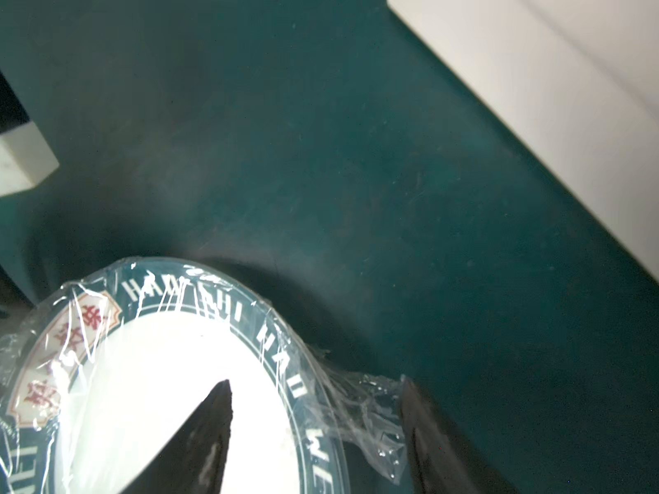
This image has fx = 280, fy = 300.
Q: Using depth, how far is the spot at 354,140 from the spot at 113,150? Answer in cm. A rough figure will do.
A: I'd say 18 centimetres.
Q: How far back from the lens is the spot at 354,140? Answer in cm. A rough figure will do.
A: I'd say 16 centimetres.
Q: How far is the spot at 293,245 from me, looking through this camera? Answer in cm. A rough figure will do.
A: It's about 16 centimetres away.
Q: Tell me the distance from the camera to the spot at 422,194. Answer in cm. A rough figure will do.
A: About 15 centimetres.
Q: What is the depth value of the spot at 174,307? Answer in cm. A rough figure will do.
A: I'd say 15 centimetres.
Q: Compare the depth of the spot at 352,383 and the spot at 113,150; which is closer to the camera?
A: The spot at 352,383 is closest.
